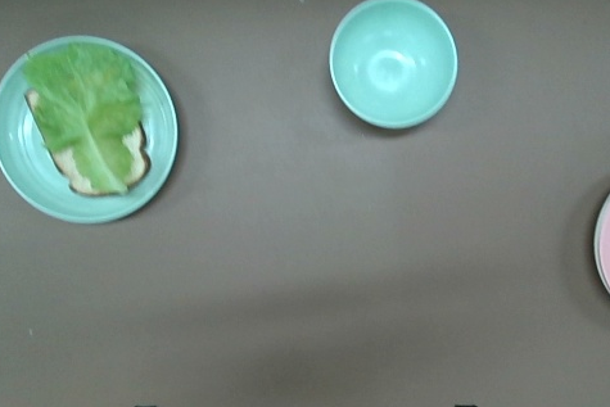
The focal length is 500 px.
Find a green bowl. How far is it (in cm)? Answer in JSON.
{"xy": [393, 55], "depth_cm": 55.8}
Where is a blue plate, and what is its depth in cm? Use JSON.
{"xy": [25, 162], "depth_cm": 55.3}
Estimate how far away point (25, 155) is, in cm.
55.3
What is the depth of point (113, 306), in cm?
57.7
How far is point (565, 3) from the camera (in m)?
0.573
